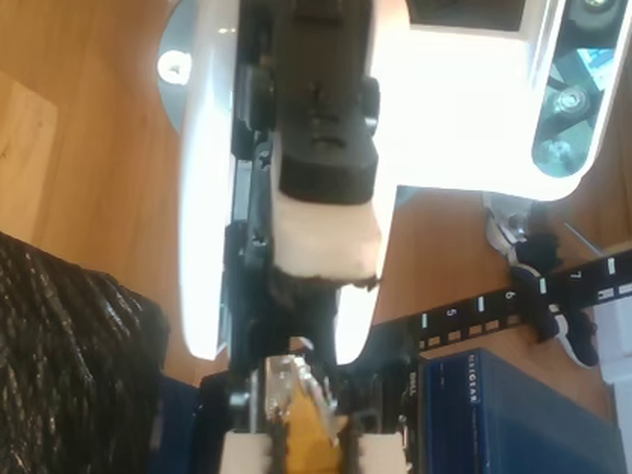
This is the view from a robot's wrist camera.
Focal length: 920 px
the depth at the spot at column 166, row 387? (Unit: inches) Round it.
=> 28
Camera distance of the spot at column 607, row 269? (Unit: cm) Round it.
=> 55
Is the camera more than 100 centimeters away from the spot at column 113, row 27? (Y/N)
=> Y.
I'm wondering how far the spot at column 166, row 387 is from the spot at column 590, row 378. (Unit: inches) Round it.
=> 91
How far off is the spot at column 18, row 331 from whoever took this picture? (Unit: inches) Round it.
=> 22
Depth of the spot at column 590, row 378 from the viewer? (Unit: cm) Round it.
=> 280
